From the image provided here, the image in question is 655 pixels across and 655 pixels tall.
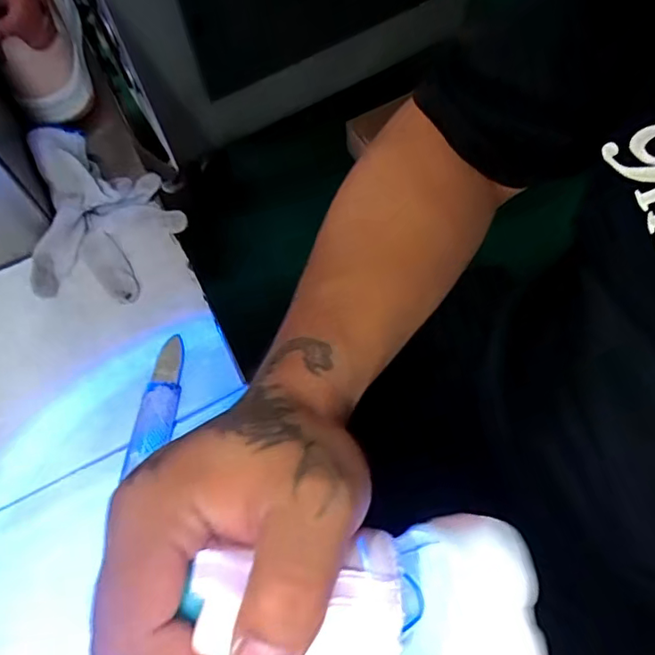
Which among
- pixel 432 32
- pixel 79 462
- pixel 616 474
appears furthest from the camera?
pixel 432 32

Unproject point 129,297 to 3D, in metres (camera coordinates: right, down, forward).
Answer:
(-0.164, -0.025, 0.471)

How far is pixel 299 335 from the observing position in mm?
256

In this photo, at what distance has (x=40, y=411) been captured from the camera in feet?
1.429

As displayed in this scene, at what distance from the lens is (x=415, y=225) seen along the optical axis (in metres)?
0.320

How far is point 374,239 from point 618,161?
4.87 inches

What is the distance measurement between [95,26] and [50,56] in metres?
0.789

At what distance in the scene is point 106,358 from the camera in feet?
1.478

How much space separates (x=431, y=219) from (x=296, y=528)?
20.8 cm

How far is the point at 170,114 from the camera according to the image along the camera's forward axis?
1194mm

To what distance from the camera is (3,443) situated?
1.399 ft

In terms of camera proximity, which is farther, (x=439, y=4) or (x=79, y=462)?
(x=439, y=4)

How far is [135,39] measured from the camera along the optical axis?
1003 mm

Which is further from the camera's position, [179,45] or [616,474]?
[179,45]

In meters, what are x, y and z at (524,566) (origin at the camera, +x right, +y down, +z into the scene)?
(0.070, 0.085, 0.196)

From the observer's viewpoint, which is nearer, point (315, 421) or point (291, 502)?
point (291, 502)

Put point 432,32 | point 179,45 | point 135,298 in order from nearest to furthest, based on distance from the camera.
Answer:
1. point 135,298
2. point 179,45
3. point 432,32

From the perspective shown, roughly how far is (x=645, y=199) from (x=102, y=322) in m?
0.393

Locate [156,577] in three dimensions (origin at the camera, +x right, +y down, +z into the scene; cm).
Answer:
(-5.4, 7.9, 17.5)

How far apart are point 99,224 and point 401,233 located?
30.3cm

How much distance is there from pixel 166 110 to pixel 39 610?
1.030 meters

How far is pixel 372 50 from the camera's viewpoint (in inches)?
53.36

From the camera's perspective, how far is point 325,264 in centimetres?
29.6
